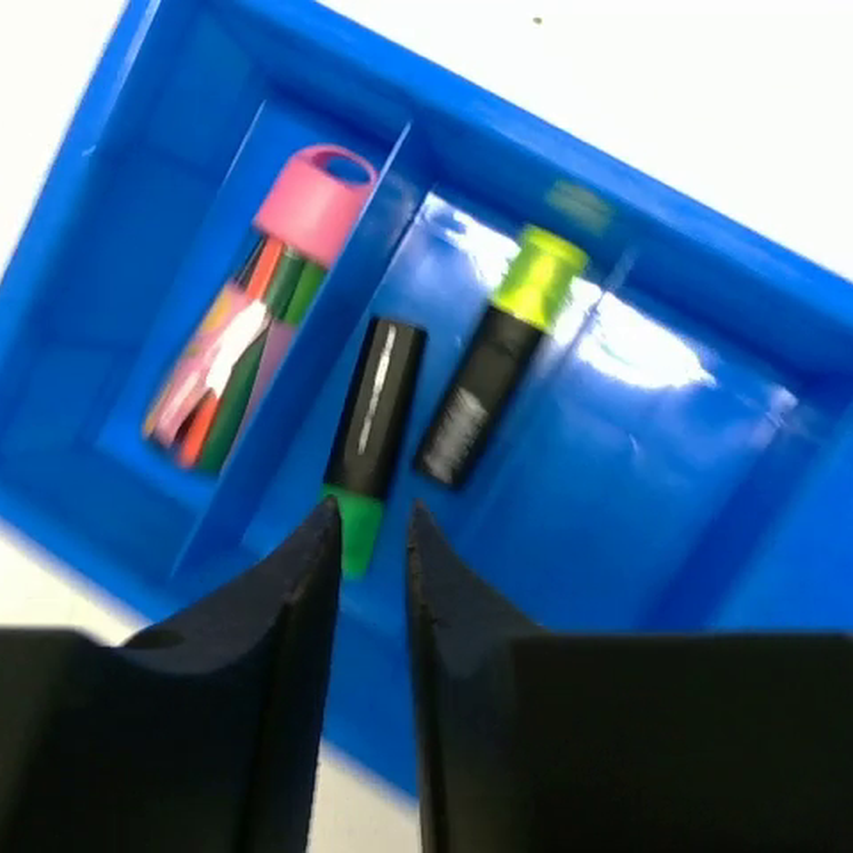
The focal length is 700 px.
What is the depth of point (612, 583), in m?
0.277
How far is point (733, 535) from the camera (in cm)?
24.4
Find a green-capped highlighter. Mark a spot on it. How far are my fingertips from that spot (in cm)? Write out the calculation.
Where the fingertips would meet: at (372, 514), depth ≈ 14.9 cm
Green-capped highlighter: at (372, 418), depth ≈ 27.2 cm
Forward = object depth − fingertip depth = 27.2 − 14.9 = 12.3 cm
Right of the fingertips ≈ -0.5 cm
Down from the fingertips ≈ -2.4 cm
Total distance = √(forward² + right² + down²) = √(12.3² + (-0.5)² + (-2.4)²) = 12.5 cm
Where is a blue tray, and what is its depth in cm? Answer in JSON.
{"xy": [171, 107], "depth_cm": 23.9}
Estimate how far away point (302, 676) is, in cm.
8.5
